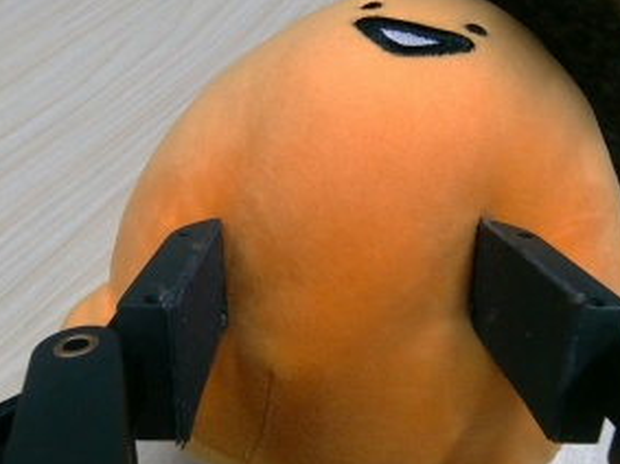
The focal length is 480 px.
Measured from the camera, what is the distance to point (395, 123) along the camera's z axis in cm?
8.7

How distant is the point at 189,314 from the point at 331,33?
2.46 inches

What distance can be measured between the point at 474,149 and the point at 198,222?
0.054m

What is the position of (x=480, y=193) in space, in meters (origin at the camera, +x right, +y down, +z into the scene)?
(0.032, -0.007, 0.089)

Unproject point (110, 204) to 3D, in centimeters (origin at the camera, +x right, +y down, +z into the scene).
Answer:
(-8.8, -1.2, 20.9)

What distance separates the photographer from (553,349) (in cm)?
7.1

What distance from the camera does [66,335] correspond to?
0.216 ft

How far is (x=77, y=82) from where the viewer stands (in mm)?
261

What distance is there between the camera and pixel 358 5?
0.346 ft

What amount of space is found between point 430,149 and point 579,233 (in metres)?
0.035

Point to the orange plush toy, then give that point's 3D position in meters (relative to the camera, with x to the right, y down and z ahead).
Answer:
[369,233], at (0.011, 0.000, 0.086)

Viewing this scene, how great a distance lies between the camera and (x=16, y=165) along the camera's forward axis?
0.742 feet

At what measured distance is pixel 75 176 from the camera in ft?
0.722

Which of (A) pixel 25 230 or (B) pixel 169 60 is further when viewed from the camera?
(B) pixel 169 60

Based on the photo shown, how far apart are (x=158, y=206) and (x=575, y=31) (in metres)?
0.122

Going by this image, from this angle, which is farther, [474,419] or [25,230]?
[25,230]

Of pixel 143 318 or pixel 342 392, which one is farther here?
pixel 342 392

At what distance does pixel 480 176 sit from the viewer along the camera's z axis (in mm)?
89
